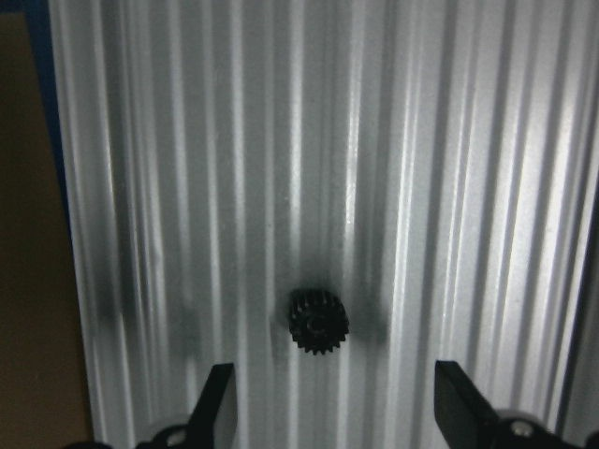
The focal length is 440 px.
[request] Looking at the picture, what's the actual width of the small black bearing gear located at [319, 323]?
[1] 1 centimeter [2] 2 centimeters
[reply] 2
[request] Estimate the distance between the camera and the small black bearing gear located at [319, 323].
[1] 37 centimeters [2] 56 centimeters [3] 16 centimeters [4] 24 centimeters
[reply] 3
